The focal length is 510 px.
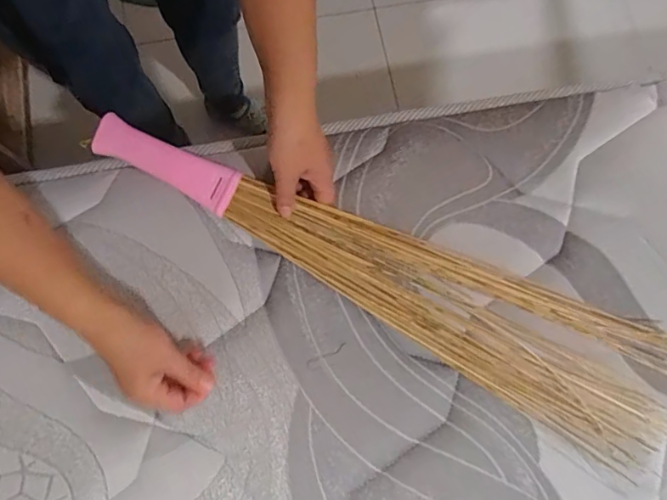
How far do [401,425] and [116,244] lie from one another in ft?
1.093

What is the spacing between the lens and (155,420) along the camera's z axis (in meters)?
0.477

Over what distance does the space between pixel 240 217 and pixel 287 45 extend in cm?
17.9

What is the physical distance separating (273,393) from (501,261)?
0.866 ft

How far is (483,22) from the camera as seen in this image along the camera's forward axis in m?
1.407

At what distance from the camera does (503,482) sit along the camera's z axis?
0.499m

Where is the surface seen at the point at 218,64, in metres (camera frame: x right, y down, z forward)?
(-0.199, -0.320, 0.853)

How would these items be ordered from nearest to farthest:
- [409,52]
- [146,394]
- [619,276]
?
[146,394] → [619,276] → [409,52]

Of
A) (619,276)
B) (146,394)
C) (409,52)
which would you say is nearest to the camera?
(146,394)

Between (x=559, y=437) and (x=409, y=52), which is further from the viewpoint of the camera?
(x=409, y=52)

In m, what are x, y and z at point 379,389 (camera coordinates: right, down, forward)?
(0.042, 0.135, 0.503)

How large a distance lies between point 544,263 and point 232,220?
318mm

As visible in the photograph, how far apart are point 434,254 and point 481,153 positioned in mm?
134

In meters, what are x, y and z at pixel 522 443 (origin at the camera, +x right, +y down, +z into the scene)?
(0.175, 0.182, 0.505)

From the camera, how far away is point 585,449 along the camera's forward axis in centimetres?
50.7

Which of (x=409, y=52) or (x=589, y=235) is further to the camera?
(x=409, y=52)

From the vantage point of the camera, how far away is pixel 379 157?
0.547 meters

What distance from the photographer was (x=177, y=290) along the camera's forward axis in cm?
49.3

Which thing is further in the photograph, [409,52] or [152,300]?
[409,52]

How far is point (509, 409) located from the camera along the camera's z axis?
0.506 meters

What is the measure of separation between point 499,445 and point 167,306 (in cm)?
34.3

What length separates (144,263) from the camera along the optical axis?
1.620 ft

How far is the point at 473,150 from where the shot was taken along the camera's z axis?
558mm
